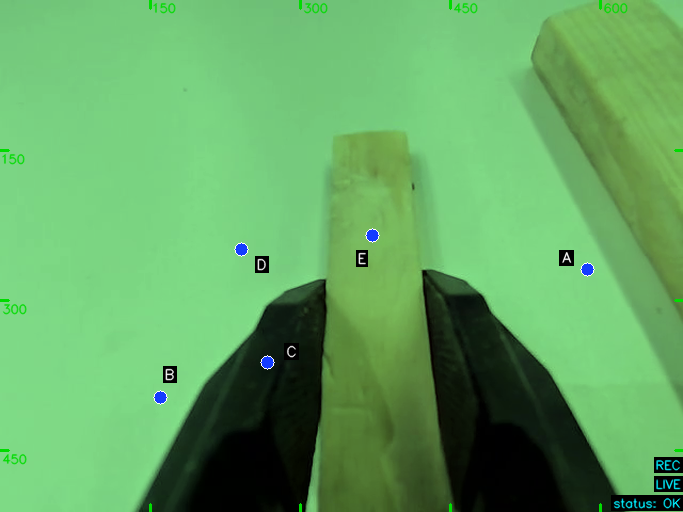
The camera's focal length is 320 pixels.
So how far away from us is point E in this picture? 9.9 centimetres
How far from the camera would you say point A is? 10.3 centimetres
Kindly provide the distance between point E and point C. 5.1 centimetres
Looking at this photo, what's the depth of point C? 6.3 centimetres
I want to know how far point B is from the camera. 10.0 centimetres
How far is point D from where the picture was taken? 11.7 centimetres
